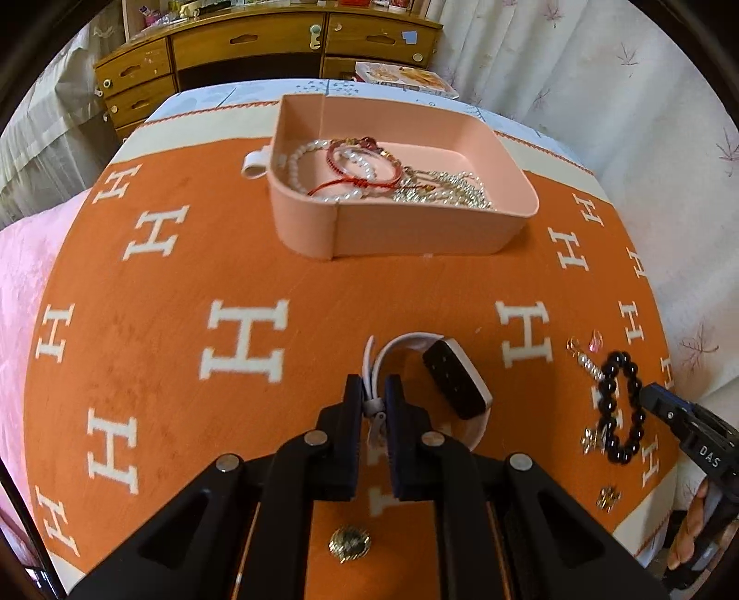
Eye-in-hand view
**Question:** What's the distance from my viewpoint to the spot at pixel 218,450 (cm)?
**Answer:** Approximately 11.6 cm.

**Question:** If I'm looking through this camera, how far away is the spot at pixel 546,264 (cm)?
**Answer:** Close to 20.0 cm.

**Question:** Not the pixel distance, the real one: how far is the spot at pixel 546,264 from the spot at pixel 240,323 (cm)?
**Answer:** It comes to 22.8 cm.

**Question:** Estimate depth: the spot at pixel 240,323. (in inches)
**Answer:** About 5.6 in from the camera.

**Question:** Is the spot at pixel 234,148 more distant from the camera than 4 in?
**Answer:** yep

